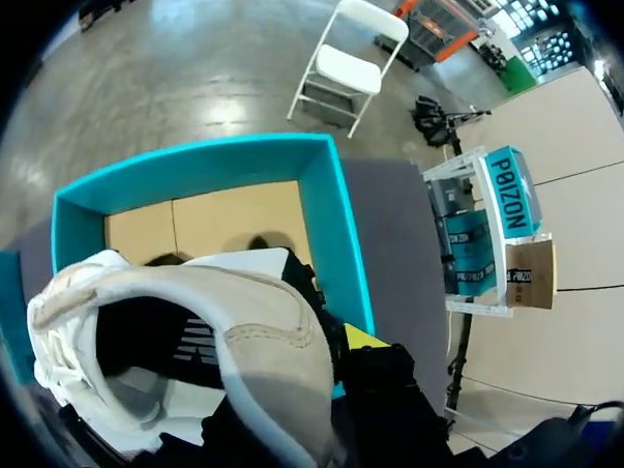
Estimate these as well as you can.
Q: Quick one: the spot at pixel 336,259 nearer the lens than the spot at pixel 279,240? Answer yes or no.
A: Yes
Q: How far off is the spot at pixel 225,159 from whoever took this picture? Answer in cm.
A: Its depth is about 23.0 centimetres.
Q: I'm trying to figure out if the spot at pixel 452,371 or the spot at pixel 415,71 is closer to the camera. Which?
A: Looks like the spot at pixel 452,371.
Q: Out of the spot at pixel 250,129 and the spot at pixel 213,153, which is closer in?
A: The spot at pixel 213,153 sits closer.
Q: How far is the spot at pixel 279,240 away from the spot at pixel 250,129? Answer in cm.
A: Looks like 109.7 centimetres.
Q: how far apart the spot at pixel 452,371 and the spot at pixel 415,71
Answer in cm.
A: It's about 336.4 centimetres.
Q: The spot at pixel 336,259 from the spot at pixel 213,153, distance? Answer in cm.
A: ~19.1 centimetres
